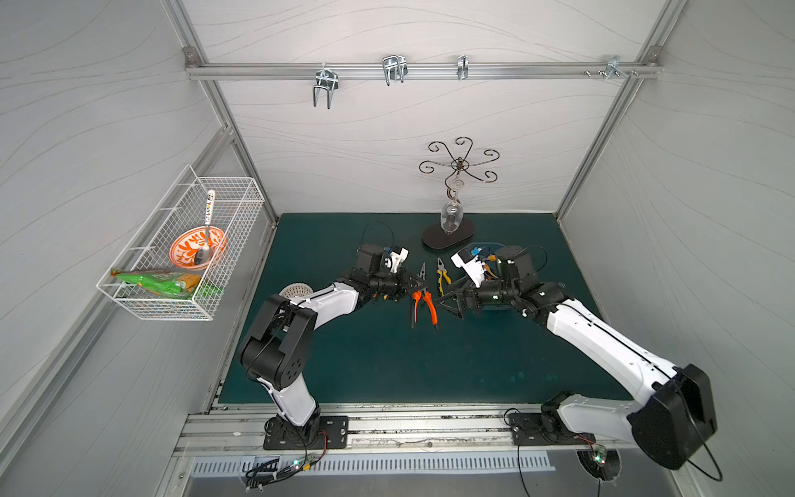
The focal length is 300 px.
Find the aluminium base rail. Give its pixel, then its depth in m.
(372, 430), 0.763 m
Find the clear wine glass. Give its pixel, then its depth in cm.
(452, 214), 98.0 cm
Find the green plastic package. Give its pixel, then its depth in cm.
(188, 285), 56.9 cm
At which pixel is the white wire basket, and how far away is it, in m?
(183, 258), 0.677 m
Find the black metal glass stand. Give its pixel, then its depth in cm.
(435, 238), 115.2 cm
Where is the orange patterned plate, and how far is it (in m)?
(183, 249), 0.684 m
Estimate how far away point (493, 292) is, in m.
0.666
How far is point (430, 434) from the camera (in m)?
0.759
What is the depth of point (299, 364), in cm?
49.5
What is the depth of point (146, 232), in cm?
64.9
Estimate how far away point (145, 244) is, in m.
0.628
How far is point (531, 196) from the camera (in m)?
1.212
